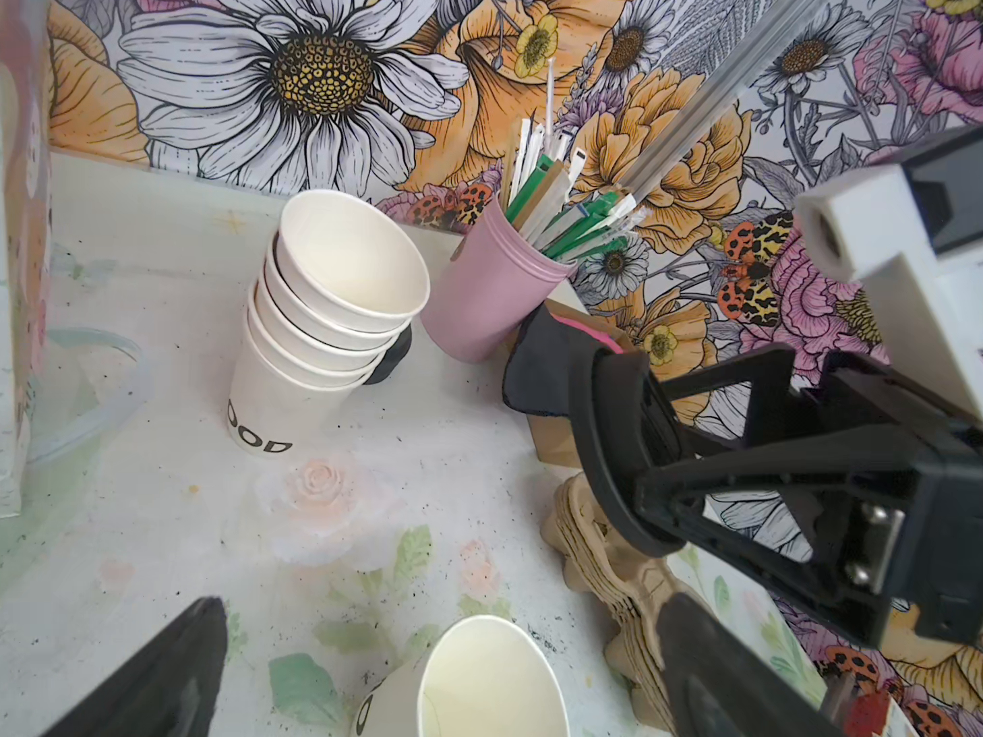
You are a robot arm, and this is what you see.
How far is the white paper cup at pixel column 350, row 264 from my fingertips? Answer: 8.6 inches
